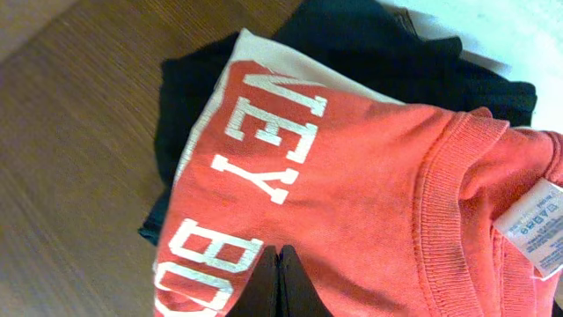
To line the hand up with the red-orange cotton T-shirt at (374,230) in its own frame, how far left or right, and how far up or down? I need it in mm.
right 63 millimetres, then down 57 millimetres
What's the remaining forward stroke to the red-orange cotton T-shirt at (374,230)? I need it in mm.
83 millimetres
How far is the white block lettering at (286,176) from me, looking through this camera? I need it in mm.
184 millimetres
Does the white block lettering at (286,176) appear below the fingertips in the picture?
no
